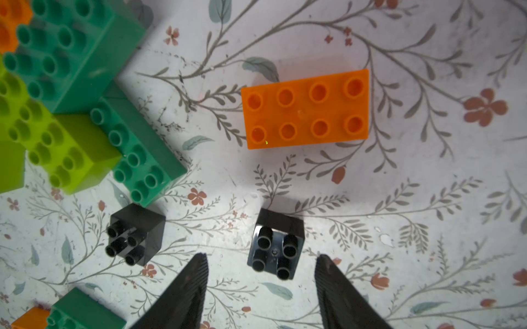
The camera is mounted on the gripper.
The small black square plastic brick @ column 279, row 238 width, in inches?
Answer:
Roughly 1.2 in.
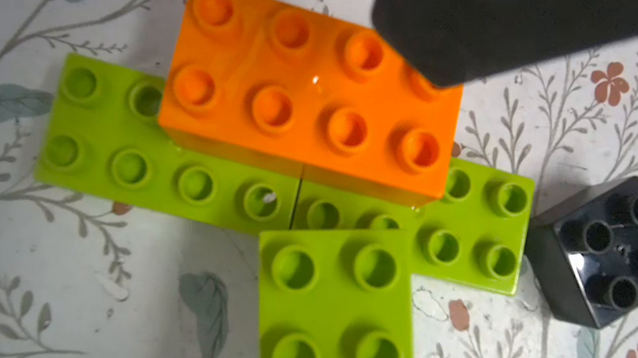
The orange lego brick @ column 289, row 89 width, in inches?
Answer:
Roughly 1.3 in.
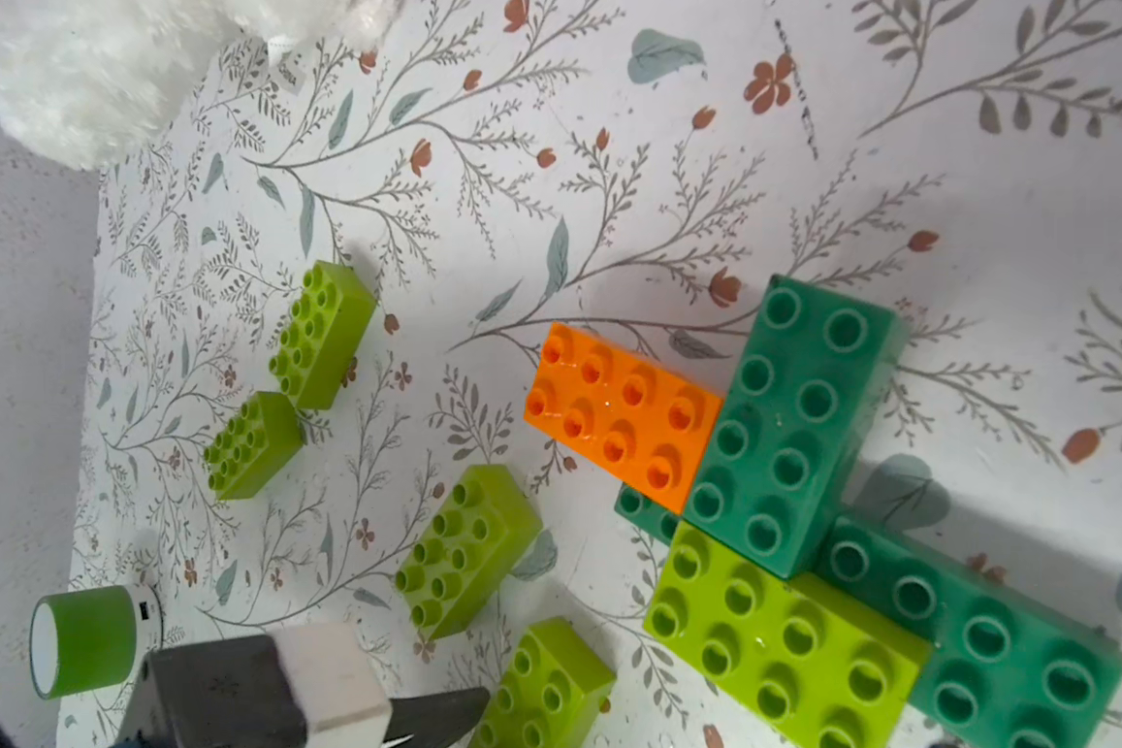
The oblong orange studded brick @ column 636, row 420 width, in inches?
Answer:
Roughly 1.2 in.
